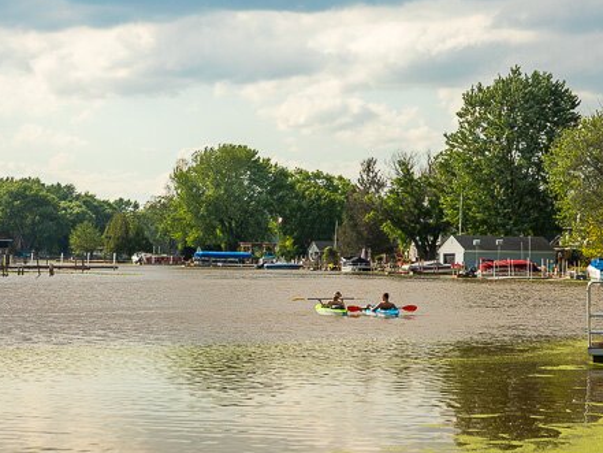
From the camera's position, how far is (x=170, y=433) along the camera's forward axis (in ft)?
53.1

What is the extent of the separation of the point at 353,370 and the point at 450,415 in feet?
25.1

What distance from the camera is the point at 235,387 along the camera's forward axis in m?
21.8

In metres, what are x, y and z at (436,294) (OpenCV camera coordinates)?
(10.15, 5.14, 73.96)

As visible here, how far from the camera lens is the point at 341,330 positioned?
1565 inches

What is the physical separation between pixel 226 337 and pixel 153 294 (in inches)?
1423

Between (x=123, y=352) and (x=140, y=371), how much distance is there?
5.16 m

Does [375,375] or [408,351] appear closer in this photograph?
[375,375]

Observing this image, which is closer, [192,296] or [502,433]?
[502,433]

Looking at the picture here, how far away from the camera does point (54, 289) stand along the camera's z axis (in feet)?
261

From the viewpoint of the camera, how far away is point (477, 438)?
50.9ft

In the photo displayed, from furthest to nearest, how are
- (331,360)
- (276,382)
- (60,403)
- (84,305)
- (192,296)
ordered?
(192,296) → (84,305) → (331,360) → (276,382) → (60,403)

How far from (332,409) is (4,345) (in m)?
16.7

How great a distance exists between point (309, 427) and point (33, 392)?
7.18 meters

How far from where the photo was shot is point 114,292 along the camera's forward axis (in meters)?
75.1

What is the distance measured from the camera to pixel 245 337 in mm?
36086

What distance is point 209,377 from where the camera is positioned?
23.8 metres

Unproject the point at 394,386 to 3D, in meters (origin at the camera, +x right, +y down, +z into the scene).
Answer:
(2.09, 3.60, 22.13)

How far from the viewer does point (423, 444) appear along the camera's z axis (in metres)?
15.1

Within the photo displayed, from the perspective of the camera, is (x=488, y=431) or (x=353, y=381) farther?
(x=353, y=381)

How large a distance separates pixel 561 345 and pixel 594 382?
32.7ft

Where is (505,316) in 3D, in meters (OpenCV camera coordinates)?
(10.03, 4.45, 48.54)

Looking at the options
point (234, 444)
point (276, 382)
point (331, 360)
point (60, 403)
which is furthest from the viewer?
point (331, 360)
